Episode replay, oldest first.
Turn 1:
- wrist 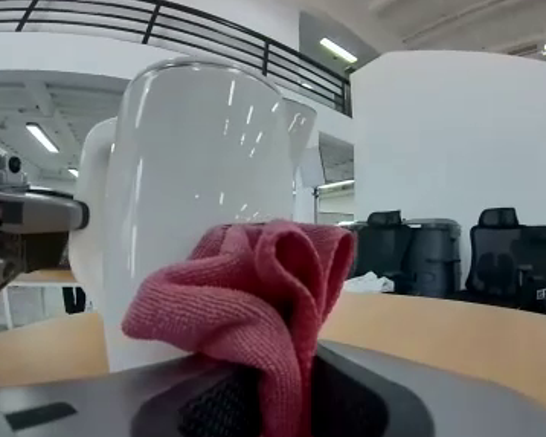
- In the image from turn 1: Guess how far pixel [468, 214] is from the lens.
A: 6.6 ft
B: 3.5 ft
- A
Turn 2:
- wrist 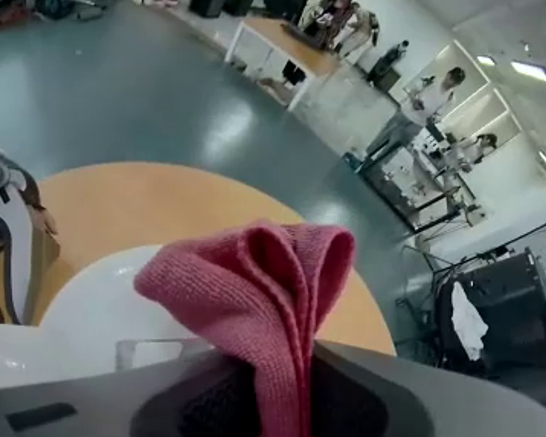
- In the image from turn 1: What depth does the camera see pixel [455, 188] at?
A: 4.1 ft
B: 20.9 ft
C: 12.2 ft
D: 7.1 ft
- D
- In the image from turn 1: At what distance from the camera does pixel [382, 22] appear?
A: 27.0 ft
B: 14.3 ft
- B
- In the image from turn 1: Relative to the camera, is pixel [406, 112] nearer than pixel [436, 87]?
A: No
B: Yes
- A
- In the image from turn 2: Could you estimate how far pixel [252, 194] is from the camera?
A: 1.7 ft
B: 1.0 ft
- A
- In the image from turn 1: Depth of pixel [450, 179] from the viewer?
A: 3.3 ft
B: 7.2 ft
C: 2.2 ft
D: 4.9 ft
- B
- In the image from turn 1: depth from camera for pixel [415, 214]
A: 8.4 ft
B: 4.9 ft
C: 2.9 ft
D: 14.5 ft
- A
